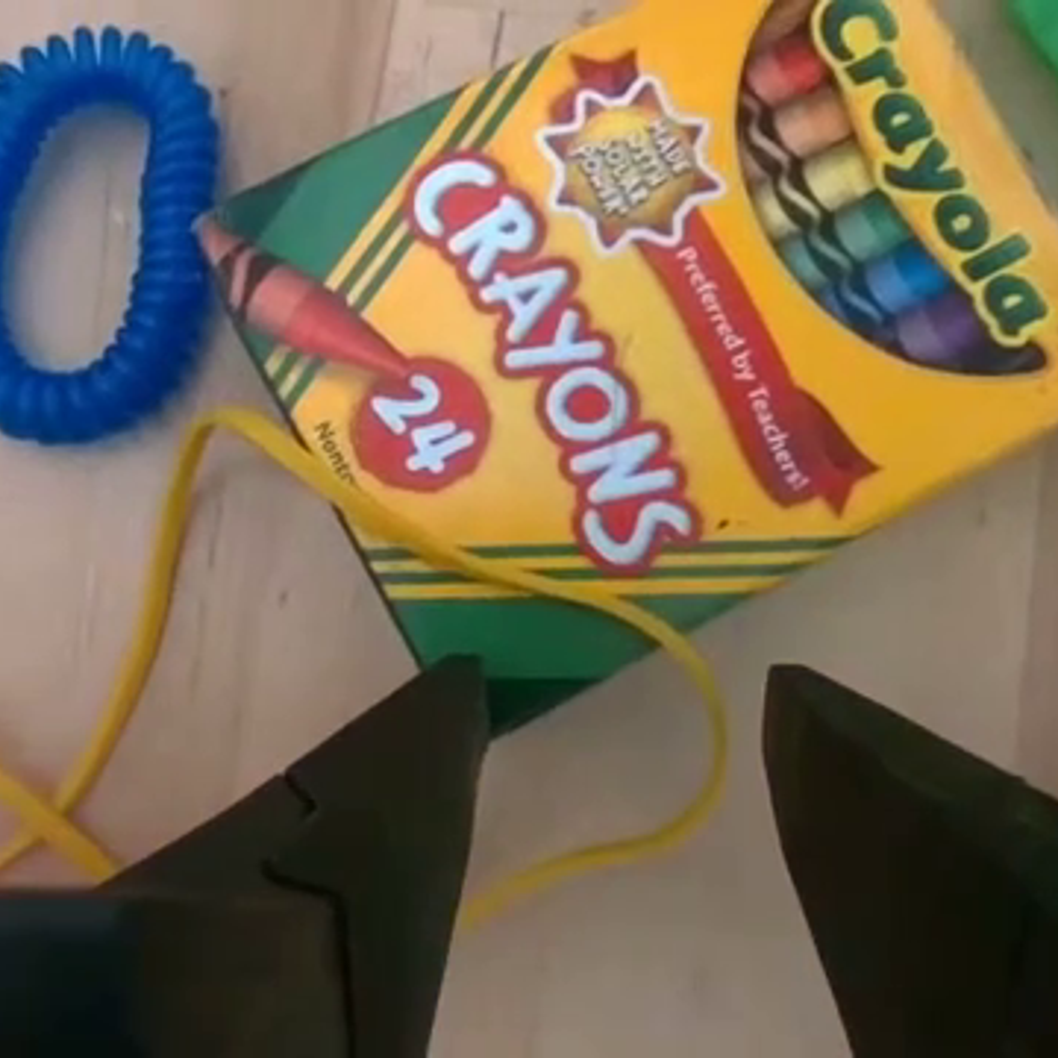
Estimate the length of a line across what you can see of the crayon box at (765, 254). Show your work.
Real size ~ 9.3 cm
Edge pixels: (341, 476), (1003, 131)
Size in the image = sqrt((1003 - 341)**2 + (476 - 131)**2) = 747 px
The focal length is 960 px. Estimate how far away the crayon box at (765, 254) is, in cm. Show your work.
Depth = focal length * real size / size in the image = 960 * 9.3 / 747 = 12.0 cm
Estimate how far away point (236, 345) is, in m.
0.14
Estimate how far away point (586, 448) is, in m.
0.11
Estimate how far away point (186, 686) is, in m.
0.14
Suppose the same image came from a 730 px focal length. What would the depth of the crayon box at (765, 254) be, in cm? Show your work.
Depth = focal length * real size / size in the image = 730 * 9.3 / 747 = 9.1 cm
